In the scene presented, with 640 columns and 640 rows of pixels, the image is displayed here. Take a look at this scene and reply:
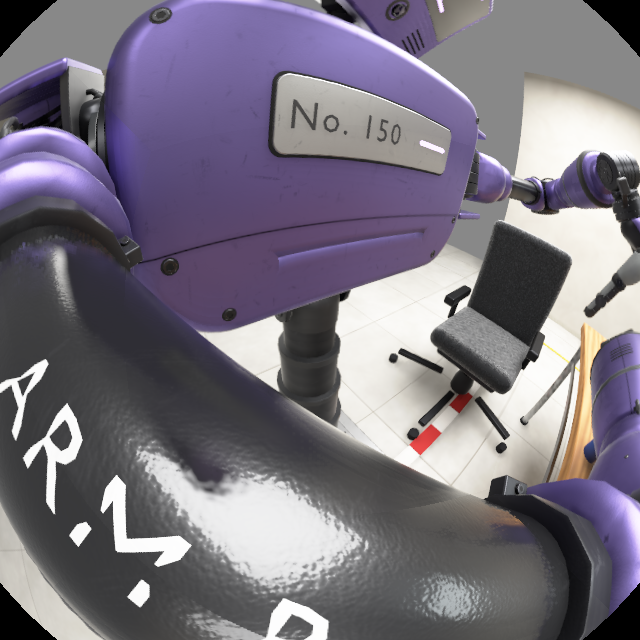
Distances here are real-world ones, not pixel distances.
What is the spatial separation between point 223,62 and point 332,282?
245mm

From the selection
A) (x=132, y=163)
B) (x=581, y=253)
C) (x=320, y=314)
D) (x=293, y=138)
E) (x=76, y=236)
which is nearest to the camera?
(x=76, y=236)

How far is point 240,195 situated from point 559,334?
339.0 centimetres

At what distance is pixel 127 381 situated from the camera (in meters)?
0.024

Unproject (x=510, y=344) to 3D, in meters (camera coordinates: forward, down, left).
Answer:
(1.081, 0.134, -1.039)

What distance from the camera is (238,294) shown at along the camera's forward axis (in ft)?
0.720

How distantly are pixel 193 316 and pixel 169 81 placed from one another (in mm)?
189

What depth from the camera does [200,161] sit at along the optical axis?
132 mm

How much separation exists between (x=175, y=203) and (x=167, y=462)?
17.5 centimetres

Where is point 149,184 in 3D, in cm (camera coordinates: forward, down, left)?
(12.0, -8.9, 11.2)

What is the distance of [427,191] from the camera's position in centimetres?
29.0

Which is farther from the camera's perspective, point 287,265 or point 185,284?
point 287,265

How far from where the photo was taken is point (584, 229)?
151.4cm

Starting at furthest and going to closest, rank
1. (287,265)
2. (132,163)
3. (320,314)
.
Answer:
(320,314) > (287,265) > (132,163)

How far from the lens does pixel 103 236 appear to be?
6.0 centimetres

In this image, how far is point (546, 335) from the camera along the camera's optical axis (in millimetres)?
1935

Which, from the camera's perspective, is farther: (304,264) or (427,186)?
(427,186)

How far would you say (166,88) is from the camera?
8.5 cm

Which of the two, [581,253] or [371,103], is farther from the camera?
[581,253]

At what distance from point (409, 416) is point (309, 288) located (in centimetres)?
126.8

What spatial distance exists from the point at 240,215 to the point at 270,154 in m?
0.054

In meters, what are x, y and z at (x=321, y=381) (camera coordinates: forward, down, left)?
(0.498, 0.125, -0.003)

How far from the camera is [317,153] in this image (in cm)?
17.5
